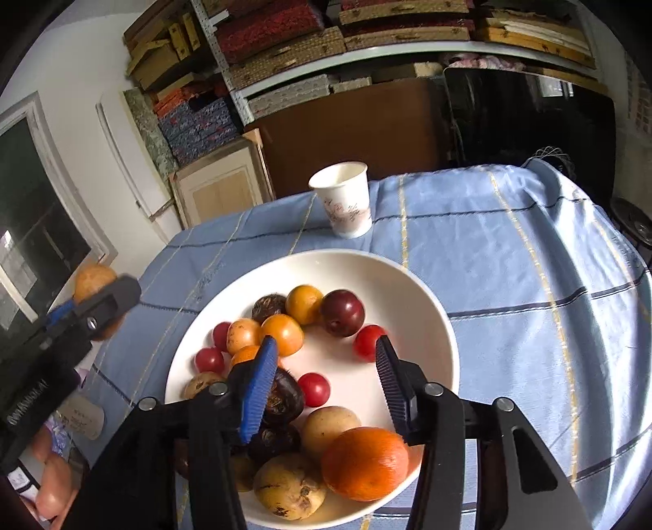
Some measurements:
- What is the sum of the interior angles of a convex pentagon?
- The interior angles of a convex pentagon sum to 540 degrees.
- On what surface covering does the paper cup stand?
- On a blue striped cloth
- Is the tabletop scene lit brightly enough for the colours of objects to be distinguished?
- Yes, the scene is lit well enough for the colours to be clearly distinguished.
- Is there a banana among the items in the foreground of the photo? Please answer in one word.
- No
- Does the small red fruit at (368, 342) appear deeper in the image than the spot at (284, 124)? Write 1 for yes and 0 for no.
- 0
